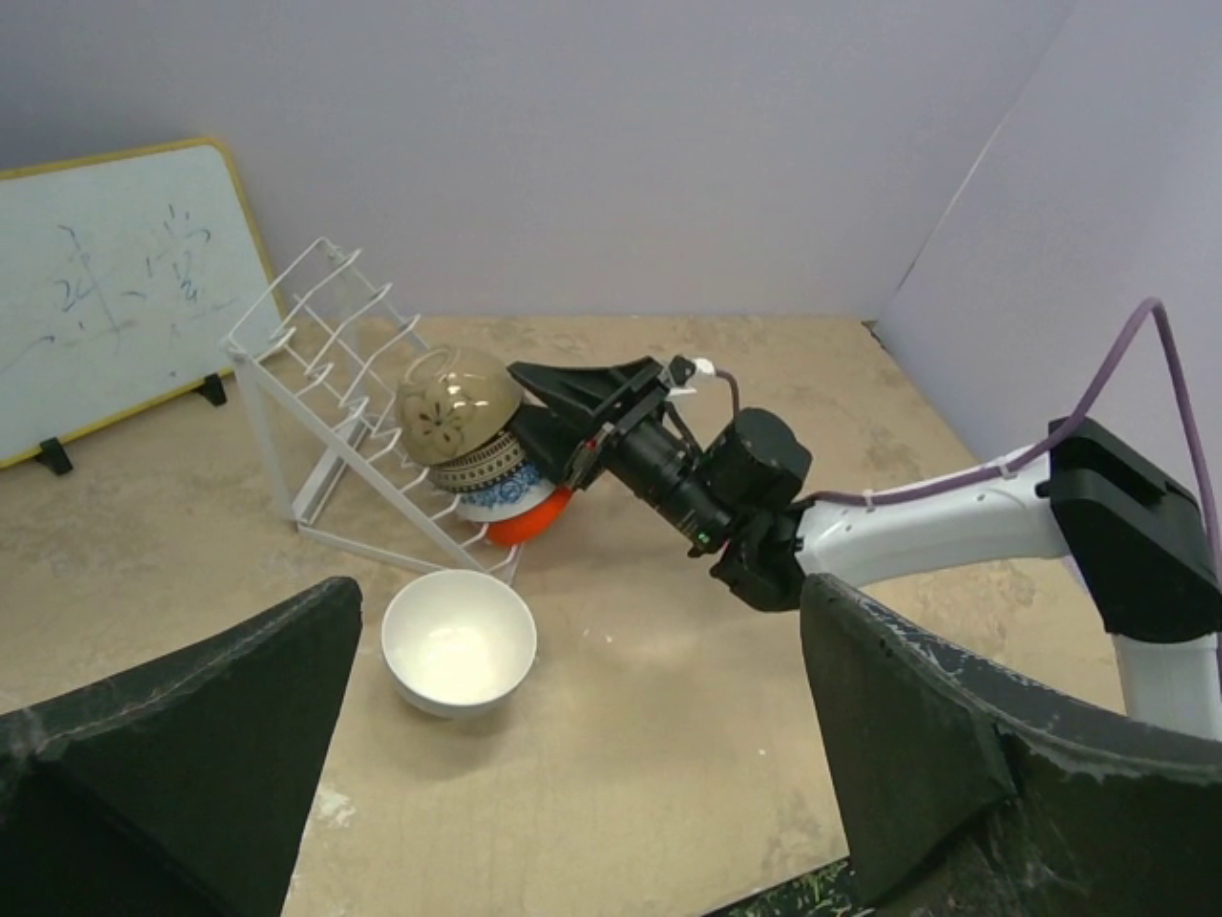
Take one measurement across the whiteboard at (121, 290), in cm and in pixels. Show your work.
Real size ~ 21.3 cm
Opposite edges: (99, 160), (141, 407)
Apparent size = sqrt((141 - 99)**2 + (407 - 160)**2) = 251 px
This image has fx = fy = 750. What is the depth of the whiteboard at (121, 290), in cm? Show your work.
Distance from the camera = focal length * real size / apparent size = 750 * 21.3 / 251 = 63.6 cm
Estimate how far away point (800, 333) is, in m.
1.133
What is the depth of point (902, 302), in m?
1.200
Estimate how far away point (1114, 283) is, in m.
0.886
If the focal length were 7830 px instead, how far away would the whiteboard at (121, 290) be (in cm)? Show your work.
Distance from the camera = focal length * real size / apparent size = 7830 * 21.3 / 251 = 664.5 cm
